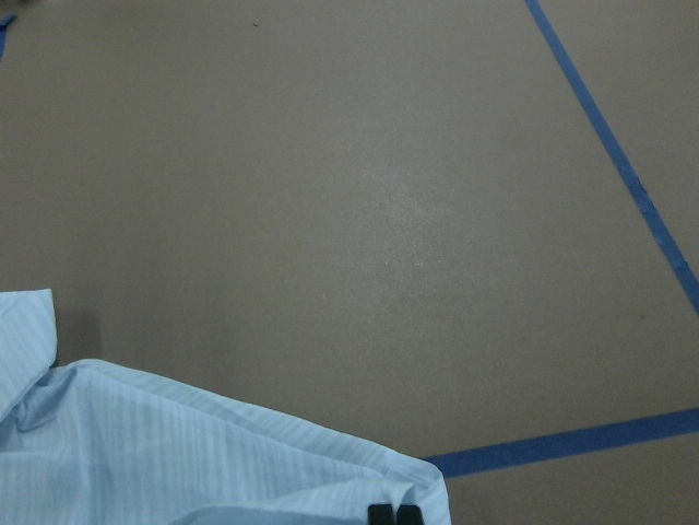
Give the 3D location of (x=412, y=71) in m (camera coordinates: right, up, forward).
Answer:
(0.043, 0.132, 0.351)

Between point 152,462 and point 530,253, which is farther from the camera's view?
point 530,253

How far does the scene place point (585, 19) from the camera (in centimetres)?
38.3

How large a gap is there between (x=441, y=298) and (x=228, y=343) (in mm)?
110

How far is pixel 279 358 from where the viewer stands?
0.244 metres

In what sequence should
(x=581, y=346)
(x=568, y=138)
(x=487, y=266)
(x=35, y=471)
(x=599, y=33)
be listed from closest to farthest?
(x=35, y=471), (x=581, y=346), (x=487, y=266), (x=568, y=138), (x=599, y=33)

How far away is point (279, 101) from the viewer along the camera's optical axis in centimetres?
33.6

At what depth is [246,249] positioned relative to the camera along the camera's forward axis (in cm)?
27.6

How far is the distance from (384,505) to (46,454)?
150 mm

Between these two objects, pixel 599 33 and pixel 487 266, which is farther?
pixel 599 33

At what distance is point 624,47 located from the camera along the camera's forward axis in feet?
1.203

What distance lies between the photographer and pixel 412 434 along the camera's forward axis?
226 mm

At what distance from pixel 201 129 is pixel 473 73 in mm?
188

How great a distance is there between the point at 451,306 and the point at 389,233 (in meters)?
0.054

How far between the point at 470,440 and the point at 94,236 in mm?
223

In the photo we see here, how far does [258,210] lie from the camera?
0.290 meters

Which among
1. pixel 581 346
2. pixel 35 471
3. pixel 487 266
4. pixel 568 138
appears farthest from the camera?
pixel 568 138

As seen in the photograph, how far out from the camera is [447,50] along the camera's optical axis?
14.30 inches

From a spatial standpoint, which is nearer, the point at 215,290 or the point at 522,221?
the point at 215,290

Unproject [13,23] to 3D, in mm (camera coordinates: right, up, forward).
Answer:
(-253, 178, 376)

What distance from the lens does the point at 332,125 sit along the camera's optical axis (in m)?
0.324

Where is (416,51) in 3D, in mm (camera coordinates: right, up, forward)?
(47, 150, 362)

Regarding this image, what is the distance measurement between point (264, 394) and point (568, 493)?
139 millimetres
